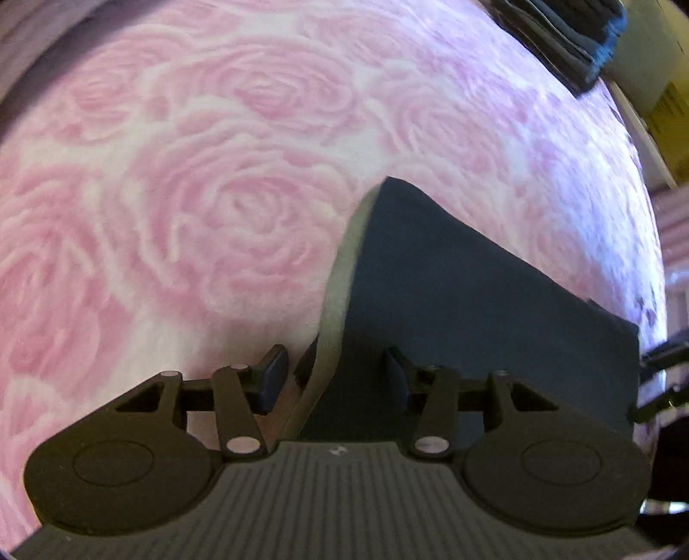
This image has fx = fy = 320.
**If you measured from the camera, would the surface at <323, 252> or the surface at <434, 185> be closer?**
It's the surface at <323, 252>.

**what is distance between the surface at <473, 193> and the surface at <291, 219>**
Close to 5.5 inches.

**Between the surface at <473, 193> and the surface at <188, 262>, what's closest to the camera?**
The surface at <188, 262>, by the look of it.

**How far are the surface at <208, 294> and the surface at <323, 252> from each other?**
That's roughly 2.6 inches.

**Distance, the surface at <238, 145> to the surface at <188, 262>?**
Approximately 3.1 inches.

